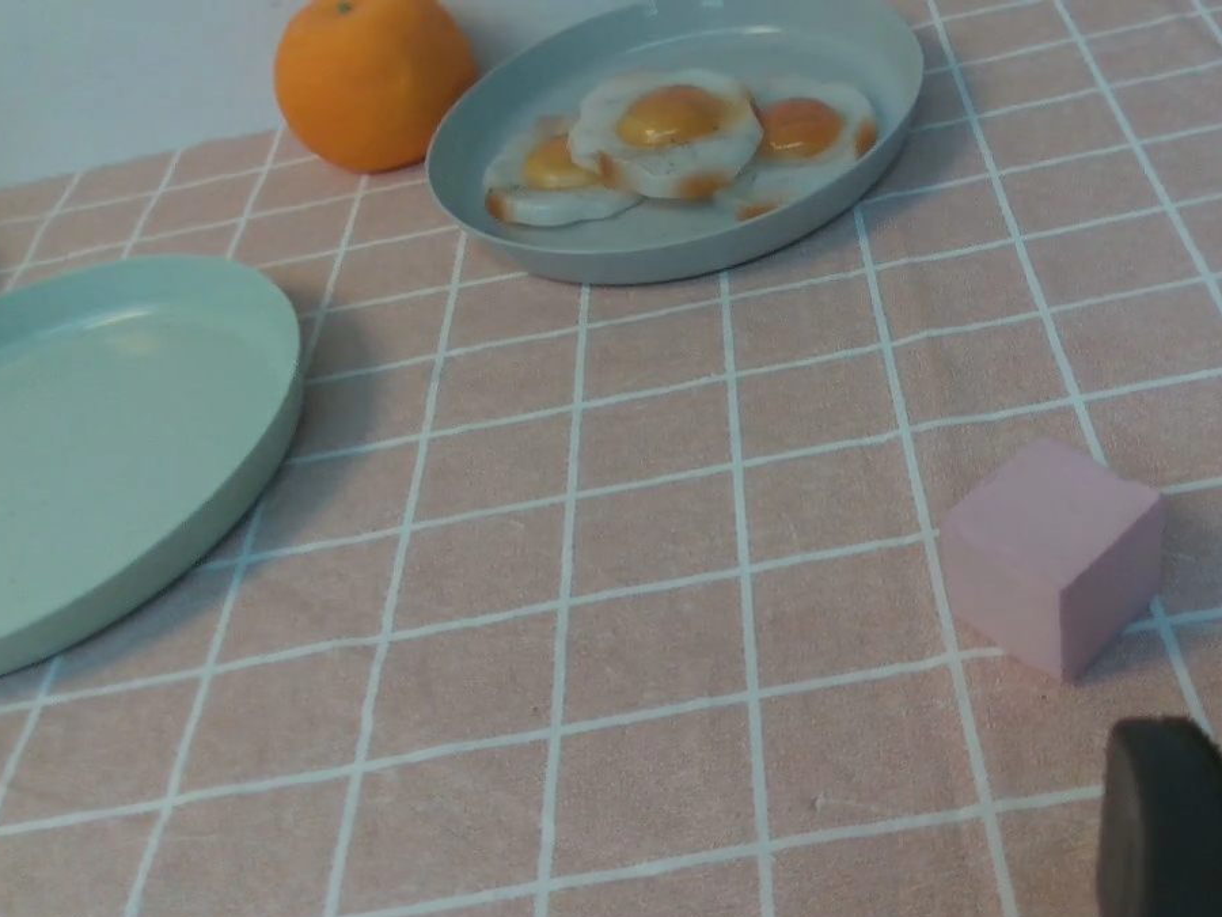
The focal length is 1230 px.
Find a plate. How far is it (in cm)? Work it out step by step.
Location: (860, 52)
Edge pixels: (433, 142), (904, 142)
Apparent span = 904 - 433 = 471 px
True span ~ 18.3 cm
Distance from the camera = focal length * true span / apparent span = 1230 * 18.3 / 471 = 47.8 cm
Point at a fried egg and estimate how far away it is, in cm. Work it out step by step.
Location: (667, 131)
Edge pixels: (569, 135), (761, 135)
Apparent span = 761 - 569 = 192 px
True span ~ 7.3 cm
Distance from the camera = focal length * true span / apparent span = 1230 * 7.3 / 192 = 46.8 cm
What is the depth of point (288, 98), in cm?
48.8
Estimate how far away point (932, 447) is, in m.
0.338
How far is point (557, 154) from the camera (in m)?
0.469
